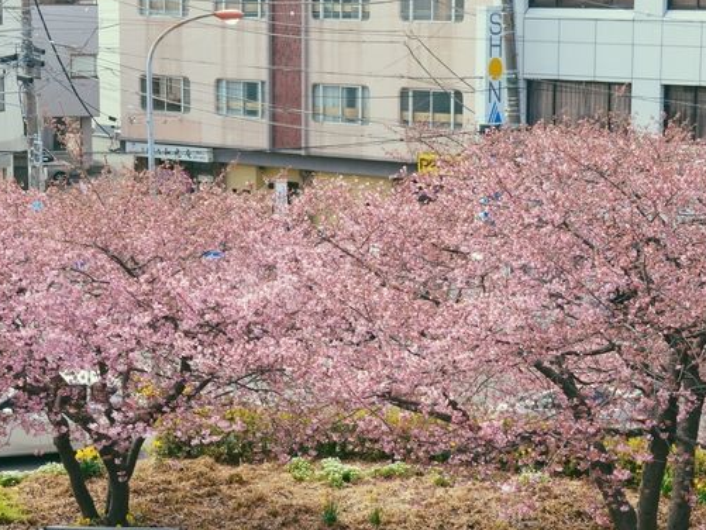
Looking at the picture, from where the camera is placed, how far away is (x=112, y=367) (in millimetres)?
21139

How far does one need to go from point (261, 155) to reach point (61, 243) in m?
33.3

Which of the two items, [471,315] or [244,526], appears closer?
[471,315]

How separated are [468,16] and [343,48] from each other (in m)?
4.96

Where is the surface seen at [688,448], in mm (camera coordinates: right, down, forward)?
(3935, 2157, 19036)

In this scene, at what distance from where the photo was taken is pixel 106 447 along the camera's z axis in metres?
21.9

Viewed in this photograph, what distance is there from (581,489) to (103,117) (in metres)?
54.0

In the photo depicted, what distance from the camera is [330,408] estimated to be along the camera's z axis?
65.2 feet

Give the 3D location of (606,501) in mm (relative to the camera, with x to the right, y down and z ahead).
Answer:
(3038, 2829, 19476)

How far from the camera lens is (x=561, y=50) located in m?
41.2

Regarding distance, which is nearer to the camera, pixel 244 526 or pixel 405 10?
pixel 244 526

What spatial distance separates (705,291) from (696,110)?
74.2 feet

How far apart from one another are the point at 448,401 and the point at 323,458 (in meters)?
8.19

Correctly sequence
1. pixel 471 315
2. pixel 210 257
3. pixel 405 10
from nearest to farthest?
pixel 471 315 < pixel 210 257 < pixel 405 10

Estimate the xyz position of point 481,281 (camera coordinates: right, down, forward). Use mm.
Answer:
(1525, 192, 19496)

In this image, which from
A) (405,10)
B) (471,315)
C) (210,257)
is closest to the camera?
(471,315)

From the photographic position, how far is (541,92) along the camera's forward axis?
137 feet

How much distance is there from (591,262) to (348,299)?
3.02 metres

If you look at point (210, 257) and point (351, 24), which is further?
point (351, 24)

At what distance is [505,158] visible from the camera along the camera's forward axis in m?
20.3

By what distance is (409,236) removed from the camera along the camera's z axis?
20.2m

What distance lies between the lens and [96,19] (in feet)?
235

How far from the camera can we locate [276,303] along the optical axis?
66.7 feet
